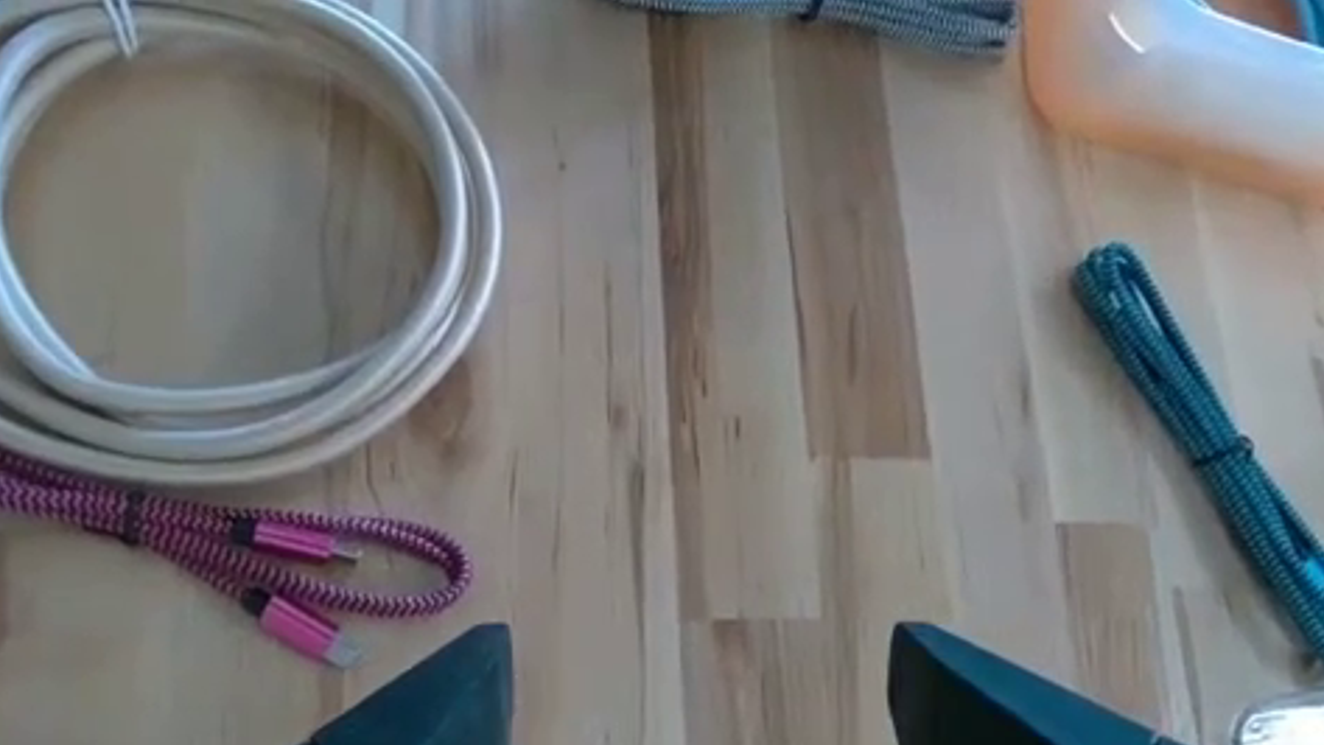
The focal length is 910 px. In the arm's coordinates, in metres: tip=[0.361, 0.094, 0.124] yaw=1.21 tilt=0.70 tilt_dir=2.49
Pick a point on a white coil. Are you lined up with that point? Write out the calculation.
White coil: at (197, 236)
Where the gripper would land if lowered straight down: (551, 730)
Gap right in the picture ≈ -0.103 m
Gap up in the picture ≈ 0.129 m
Picture right, in the arm's axes = (cos(yaw), sin(yaw)) = (cos(1.21), sin(1.21)) = (0.353, 0.936)
Picture up, in the arm's axes = (-sin(yaw), cos(yaw)) = (-0.936, 0.353)
Move = gap right × picture right + gap up × picture up = -0.103 × (0.353, 0.936) + 0.129 × (-0.936, 0.353) = (-0.157, -0.051) m
Goal = tip + move = (0.361, 0.094) + (-0.157, -0.051) = (0.204, 0.043) m
Length of the move = √((-0.157)² + (-0.051)²) = 0.165 m
Lined up (within 0.02 m)? 0.165 ≥ 0.02, so no
